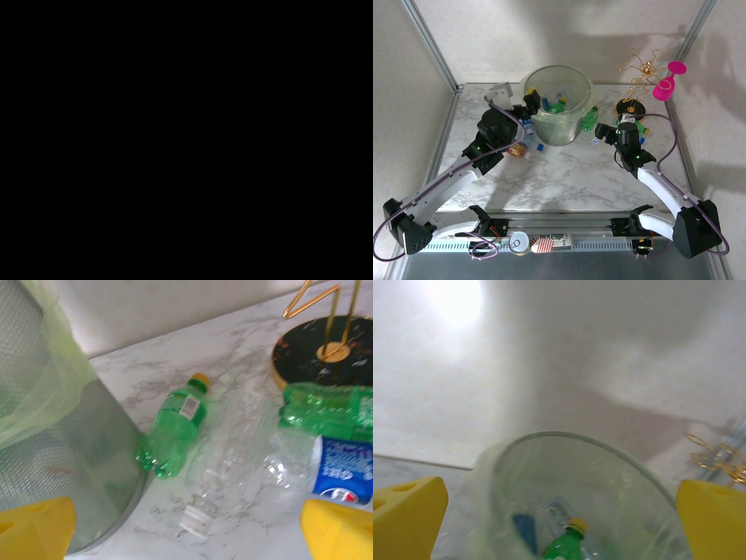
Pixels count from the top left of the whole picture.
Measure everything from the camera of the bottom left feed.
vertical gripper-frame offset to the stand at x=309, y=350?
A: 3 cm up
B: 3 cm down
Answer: A
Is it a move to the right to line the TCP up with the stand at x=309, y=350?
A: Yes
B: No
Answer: A
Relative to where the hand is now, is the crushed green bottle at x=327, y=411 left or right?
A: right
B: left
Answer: A
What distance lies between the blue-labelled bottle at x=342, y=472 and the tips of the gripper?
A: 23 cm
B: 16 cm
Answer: B
